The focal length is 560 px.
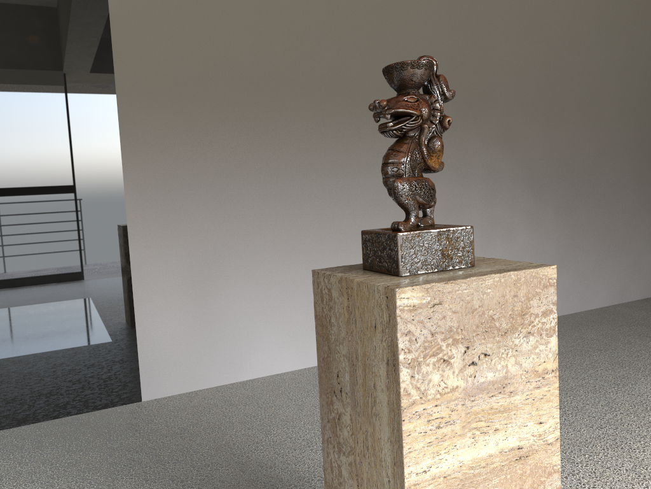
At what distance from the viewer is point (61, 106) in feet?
7.25

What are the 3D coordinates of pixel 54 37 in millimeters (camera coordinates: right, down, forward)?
(-1050, -781, 2188)

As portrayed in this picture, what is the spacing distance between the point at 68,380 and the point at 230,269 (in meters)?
0.79

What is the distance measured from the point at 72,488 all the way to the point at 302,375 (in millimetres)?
1140

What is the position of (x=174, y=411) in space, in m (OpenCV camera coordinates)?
(-0.61, 0.69, 2.26)

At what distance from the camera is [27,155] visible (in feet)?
7.10

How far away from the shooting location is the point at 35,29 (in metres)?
2.16

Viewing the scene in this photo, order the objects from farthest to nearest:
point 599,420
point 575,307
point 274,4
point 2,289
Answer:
point 575,307 > point 274,4 > point 2,289 > point 599,420

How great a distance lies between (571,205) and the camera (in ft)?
11.5

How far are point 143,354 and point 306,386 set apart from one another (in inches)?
27.9

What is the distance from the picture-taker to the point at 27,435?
2.11 meters

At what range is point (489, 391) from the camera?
0.91 metres

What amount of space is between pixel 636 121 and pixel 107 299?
3.43 m

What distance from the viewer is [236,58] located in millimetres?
2509

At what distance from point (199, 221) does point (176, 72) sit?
638 mm

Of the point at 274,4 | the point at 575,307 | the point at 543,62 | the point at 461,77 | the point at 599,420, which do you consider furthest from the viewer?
the point at 575,307

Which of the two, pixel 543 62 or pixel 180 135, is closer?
pixel 180 135

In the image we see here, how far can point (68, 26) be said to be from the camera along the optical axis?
2.21 metres

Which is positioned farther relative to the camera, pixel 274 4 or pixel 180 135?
pixel 274 4

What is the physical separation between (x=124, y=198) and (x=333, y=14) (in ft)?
4.31

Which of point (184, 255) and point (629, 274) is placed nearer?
point (184, 255)

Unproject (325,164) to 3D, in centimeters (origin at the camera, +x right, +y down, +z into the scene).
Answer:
(0, -36, 273)

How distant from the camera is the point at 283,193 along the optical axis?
8.66ft
